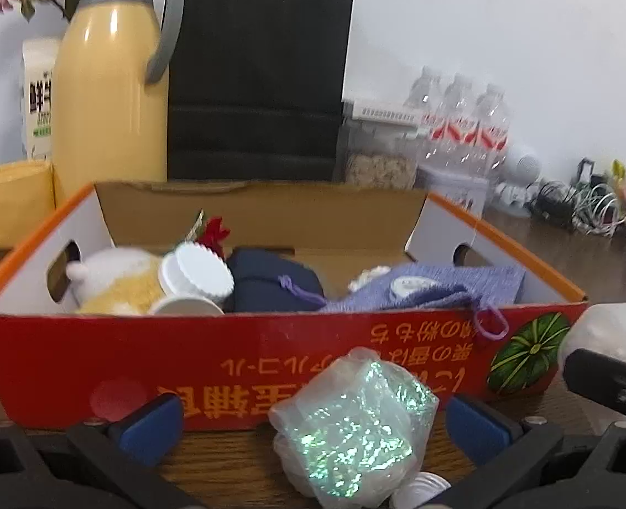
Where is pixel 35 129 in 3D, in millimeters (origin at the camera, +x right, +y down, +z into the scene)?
(-350, -167, 421)

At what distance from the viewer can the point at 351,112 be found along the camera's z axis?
0.504 metres

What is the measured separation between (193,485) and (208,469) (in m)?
0.011

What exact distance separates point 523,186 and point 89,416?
75.5 centimetres

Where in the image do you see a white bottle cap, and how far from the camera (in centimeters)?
(421, 487), 14.9 centimeters

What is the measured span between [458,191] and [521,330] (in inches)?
16.93

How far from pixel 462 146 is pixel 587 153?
36.0cm

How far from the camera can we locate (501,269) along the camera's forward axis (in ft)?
0.892

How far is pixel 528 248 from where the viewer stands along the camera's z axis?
1.728 ft

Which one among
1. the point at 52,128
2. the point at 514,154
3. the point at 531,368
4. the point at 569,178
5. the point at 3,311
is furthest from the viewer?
the point at 569,178

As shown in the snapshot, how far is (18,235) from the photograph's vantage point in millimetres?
357

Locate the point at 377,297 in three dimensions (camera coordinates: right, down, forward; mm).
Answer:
(40, 27, 252)

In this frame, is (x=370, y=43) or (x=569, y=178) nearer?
(x=370, y=43)

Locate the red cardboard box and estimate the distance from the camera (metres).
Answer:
(141, 362), 0.155 metres

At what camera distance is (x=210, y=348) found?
0.520ft

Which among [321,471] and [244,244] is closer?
[321,471]

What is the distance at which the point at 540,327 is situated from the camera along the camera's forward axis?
200mm

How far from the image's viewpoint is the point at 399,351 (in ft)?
0.595

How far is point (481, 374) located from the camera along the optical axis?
205 mm
